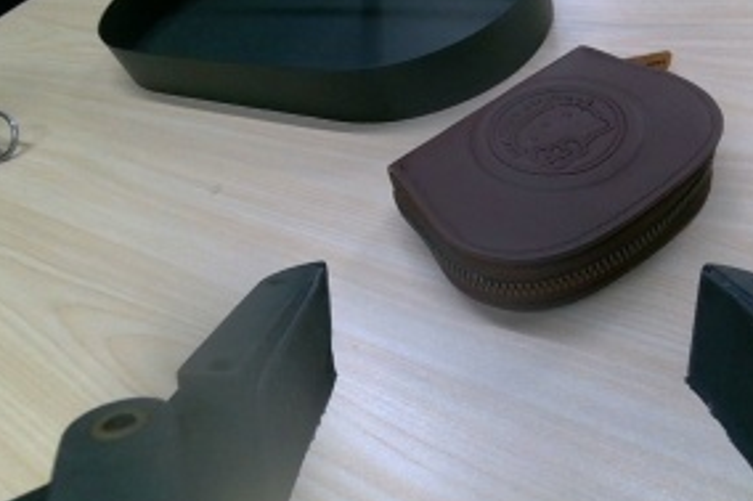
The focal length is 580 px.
What's the grasp width for the brown zip pouch? Don't use digits.
one hundred eight millimetres

Of the black oval tray and the brown zip pouch, which has the smaller depth?
the brown zip pouch

